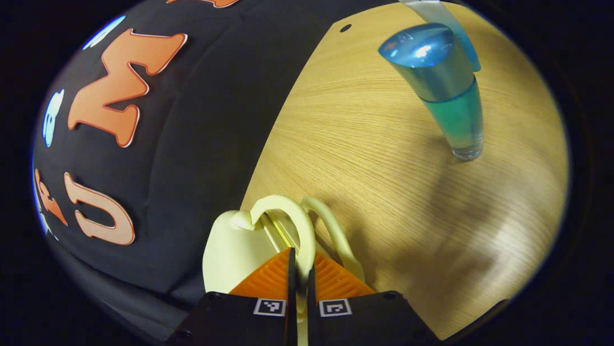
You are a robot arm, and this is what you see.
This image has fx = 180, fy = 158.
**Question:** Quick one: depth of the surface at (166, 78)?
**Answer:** 0.308 m

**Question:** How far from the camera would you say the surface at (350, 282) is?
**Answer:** 0.079 m

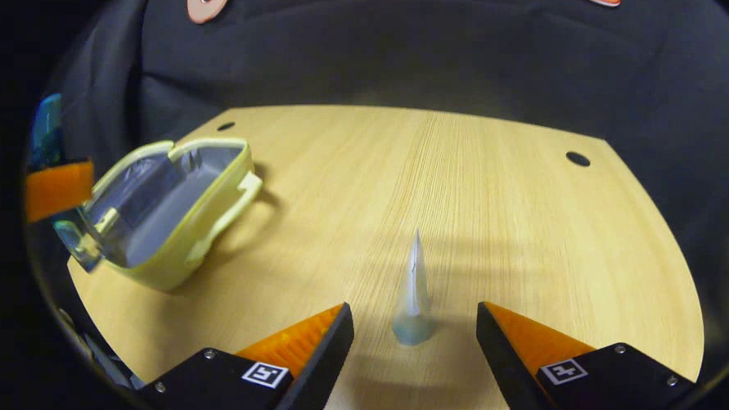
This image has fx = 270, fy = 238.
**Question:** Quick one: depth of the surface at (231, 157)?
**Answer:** 0.392 m

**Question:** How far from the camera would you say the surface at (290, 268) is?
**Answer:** 0.264 m

